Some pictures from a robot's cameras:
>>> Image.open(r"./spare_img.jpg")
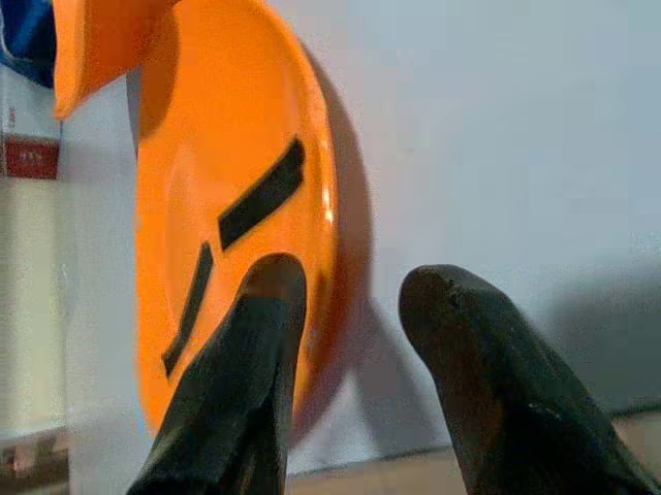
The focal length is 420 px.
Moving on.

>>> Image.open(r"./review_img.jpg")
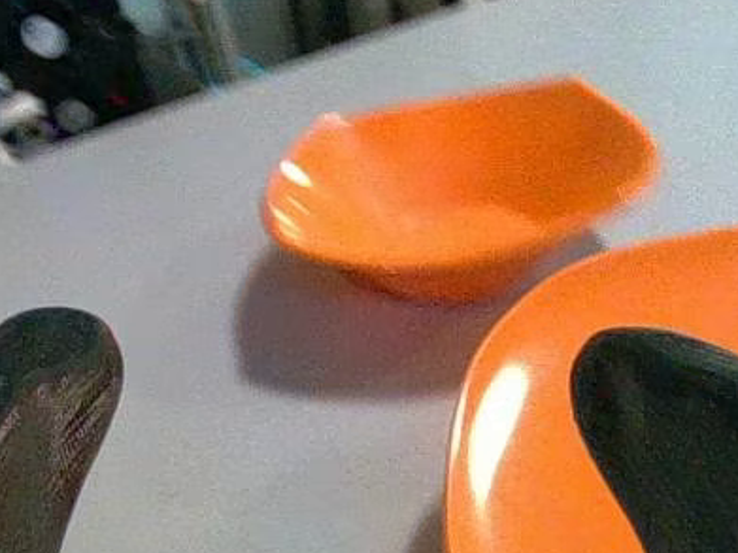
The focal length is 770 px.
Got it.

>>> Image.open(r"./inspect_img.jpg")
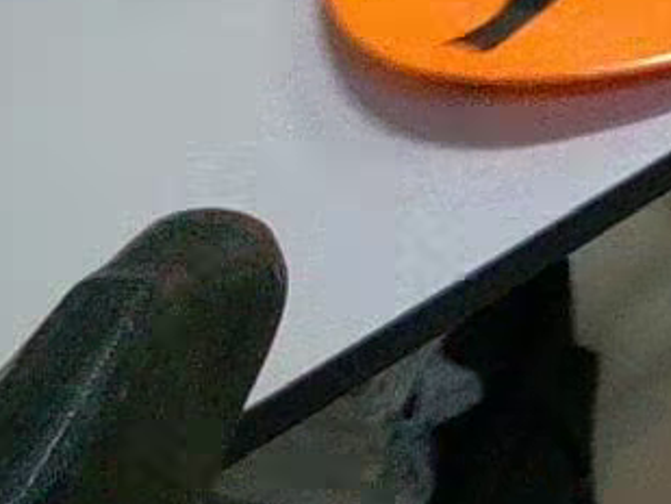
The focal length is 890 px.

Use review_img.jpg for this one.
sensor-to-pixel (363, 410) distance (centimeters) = 29.7
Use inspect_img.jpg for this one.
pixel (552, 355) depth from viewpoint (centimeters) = 81.7
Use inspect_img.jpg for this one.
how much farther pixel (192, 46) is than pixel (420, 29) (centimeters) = 5.0
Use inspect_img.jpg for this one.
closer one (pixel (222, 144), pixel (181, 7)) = pixel (222, 144)
